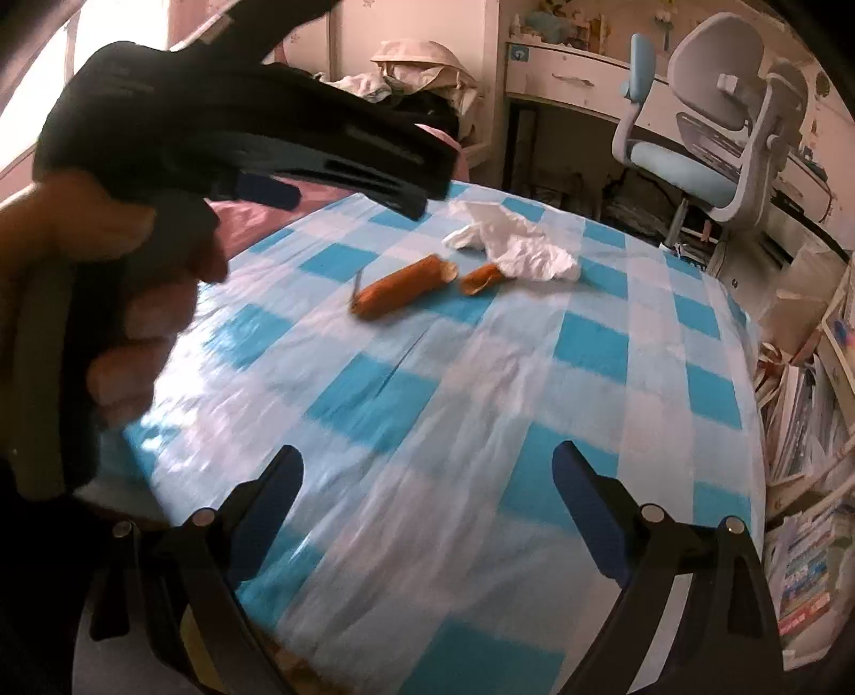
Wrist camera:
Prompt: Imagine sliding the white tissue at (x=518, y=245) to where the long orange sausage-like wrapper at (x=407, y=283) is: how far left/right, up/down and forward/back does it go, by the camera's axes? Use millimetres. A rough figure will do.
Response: 95 mm to the left; 48 mm down; 43 mm back

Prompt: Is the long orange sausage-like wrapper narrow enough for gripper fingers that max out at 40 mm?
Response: Yes

